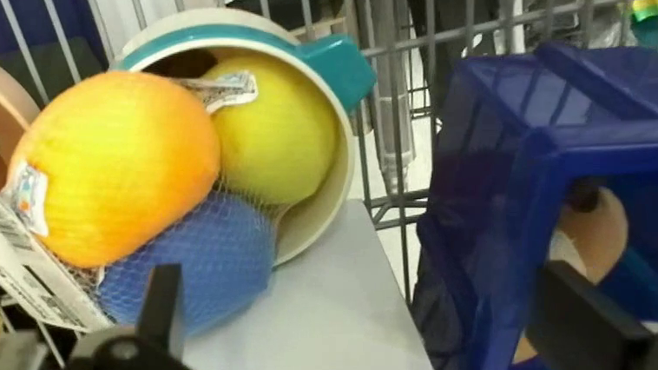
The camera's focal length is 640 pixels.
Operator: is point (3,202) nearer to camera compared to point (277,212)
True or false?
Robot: True.
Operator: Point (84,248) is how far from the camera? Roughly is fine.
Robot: About 22 centimetres.
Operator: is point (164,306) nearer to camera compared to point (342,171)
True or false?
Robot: True.
